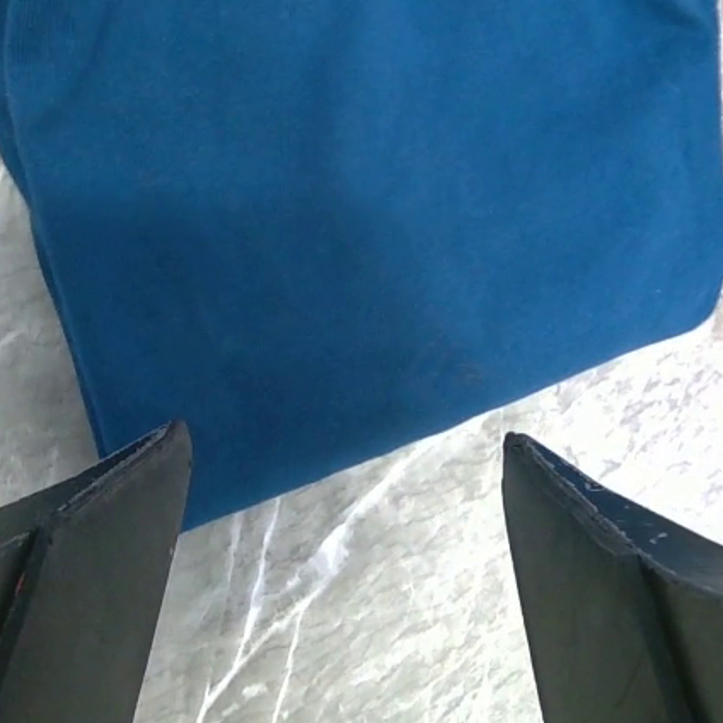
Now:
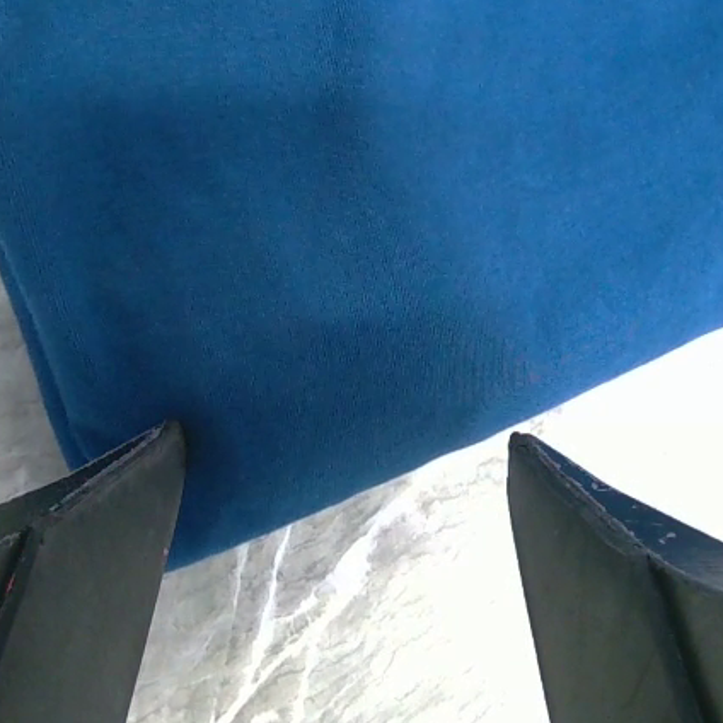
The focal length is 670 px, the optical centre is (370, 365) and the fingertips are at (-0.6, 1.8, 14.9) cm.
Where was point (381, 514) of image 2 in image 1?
[356, 504]
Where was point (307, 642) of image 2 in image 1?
[292, 619]
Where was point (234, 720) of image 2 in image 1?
[227, 689]
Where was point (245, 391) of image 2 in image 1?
[244, 396]
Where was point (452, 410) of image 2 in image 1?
[416, 406]
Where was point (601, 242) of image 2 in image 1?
[535, 263]
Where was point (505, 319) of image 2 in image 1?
[456, 327]
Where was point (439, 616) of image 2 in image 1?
[411, 604]
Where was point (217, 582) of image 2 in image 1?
[213, 557]
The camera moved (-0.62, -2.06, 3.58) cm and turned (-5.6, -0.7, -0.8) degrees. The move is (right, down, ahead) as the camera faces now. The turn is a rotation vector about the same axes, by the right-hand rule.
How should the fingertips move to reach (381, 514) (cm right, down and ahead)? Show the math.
Same point in image 1: (356, 504)
Lens distortion: small
Without the rotation = (356, 504) rotated by (5.6, 0.7, 0.8) degrees = (363, 437)
Parallax in y = 437 − 514 = -77 px
Pixels from centre = 437 − 365 = 72 px
Depth = (focal length × move down − pixels from centre × move ahead) ÷ parallax = (670 × (-2.06) − 72 × 3.58) ÷ (-77) = (-1380.2 − 257.76) ÷ (-77) = -1637.96 ÷ (-77) = 21.3 cm
Right of the camera = (x − centre x) × depth ÷ focal length = (381 − 370) × 21.3 ÷ 670 = 0.3 cm
Down from the camera = (y − centre y) × depth ÷ focal length = (514 − 365) × 21.3 ÷ 670 = 4.7 cm
From the fingertips = (right, down, depth) − fingertips = (0.3, 4.7, 21.3) − (-0.6, 1.8, 14.9) = (0.9, 2.9, 6.4) cm
Would the fingertips close on that exact spot? no
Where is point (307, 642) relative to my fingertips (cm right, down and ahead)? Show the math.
Same point in image 1: (292, 619)
Lens distortion: small
Without the rotation = (292, 619) rotated by (5.6, 0.7, 0.8) degrees = (300, 545)
Parallax in y = 545 − 642 = -97 px
Pixels from centre = 545 − 365 = 180 px
Depth = (focal length × move down − pixels from centre × move ahead) ÷ parallax = (670 × (-2.06) − 180 × 3.58) ÷ (-97) = (-1380.2 − 644.4) ÷ (-97) = -2024.6 ÷ (-97) = 20.9 cm
Right of the camera = (x − centre x) × depth ÷ focal length = (307 − 370) × 20.9 ÷ 670 = -2.0 cm
Down from the camera = (y − centre y) × depth ÷ focal length = (642 − 365) × 20.9 ÷ 670 = 8.6 cm
From the fingertips = (right, down, depth) − fingertips = (-2.0, 8.6, 20.9) − (-0.6, 1.8, 14.9) = (-1.4, 6.8, 6.0) cm
Would the fingertips close on that exact spot? no
